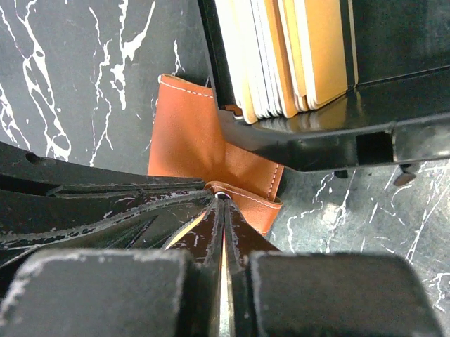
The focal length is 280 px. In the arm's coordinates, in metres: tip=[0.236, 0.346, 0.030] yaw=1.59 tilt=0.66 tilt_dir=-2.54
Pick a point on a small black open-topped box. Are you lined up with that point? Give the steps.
Small black open-topped box: pixel (392, 121)
Where the gripper would land, going straight down: (225, 206)
Offset right in the image ≈ 0.067 m
Offset up in the image ≈ 0.055 m
Image right, in the arm's axes = (cos(yaw), sin(yaw)) = (cos(1.59), sin(1.59)) = (-0.019, 1.000)
Image up, in the arm's axes = (-sin(yaw), cos(yaw)) = (-1.000, -0.019)
Move = offset right × image right + offset up × image up = 0.067 × (-0.019, 1.000) + 0.055 × (-1.000, -0.019) = (-0.056, 0.066) m
New position = tip + move = (0.236, 0.346) + (-0.056, 0.066) = (0.180, 0.412) m
Distance to move = √((-0.056)² + 0.066²) = 0.087 m
Lined up (within 0.02 m)? 0.087 ≥ 0.02, so no
